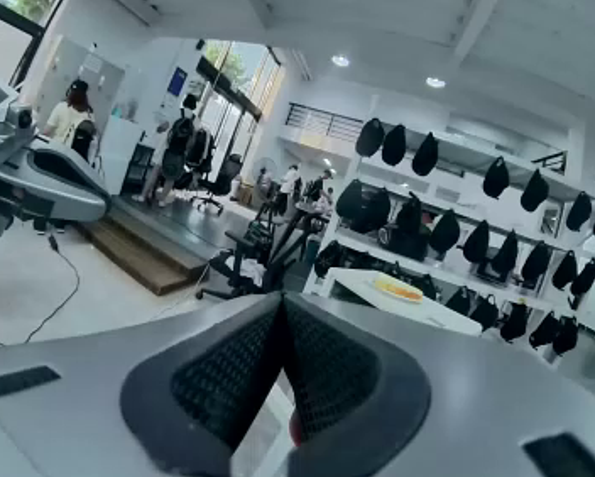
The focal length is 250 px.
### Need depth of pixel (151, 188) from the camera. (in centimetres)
341.4 cm.

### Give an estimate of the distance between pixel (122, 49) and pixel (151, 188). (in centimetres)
205.3 cm.

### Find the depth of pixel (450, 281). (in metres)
1.559 m.

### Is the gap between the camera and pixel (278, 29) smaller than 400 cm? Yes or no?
Yes.

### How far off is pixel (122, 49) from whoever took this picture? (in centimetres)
240.2 cm.

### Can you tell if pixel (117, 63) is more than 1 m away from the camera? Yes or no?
Yes.

